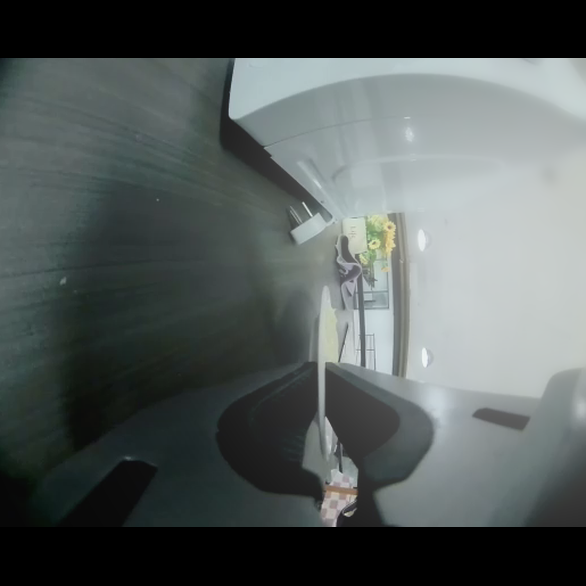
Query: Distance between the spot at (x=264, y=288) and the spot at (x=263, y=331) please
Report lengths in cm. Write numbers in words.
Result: Three centimetres.
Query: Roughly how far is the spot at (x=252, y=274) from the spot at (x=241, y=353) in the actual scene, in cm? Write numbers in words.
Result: Five centimetres.
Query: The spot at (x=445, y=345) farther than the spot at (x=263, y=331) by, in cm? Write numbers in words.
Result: Three hundred thirty centimetres.
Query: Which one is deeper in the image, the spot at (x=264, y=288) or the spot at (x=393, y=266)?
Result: The spot at (x=393, y=266).
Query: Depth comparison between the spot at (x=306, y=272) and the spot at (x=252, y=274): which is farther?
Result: The spot at (x=306, y=272).
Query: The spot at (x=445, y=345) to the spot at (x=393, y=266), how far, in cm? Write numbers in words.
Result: Four hundred sixty-nine centimetres.
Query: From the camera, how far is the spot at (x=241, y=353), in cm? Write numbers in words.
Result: Ten centimetres.
